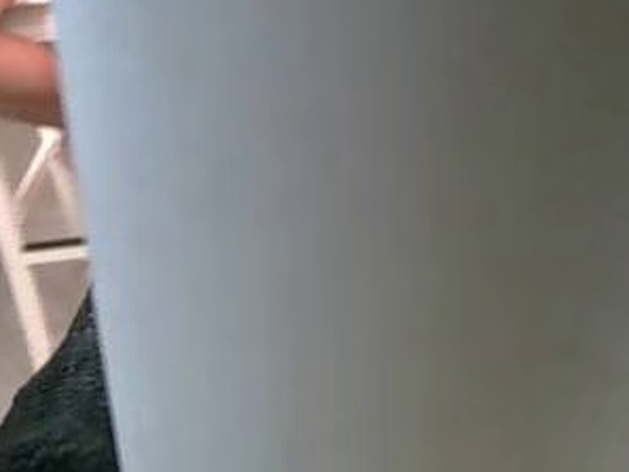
1. Can you tell how much farther the camera is from the surface at x=60, y=430 than from the surface at x=564, y=252?
by 21 mm
2. depth from camera for the pale tube at x=492, y=174
About 42 mm.
3. What depth does the camera see the surface at x=250, y=240 at?
It's roughly 47 mm from the lens.
4. From where this photo was taken, how far away is the surface at x=257, y=51?
42 mm, roughly.
5. Determine the distance from the surface at x=60, y=430 to the surface at x=536, y=265.
Estimated: 39 mm.
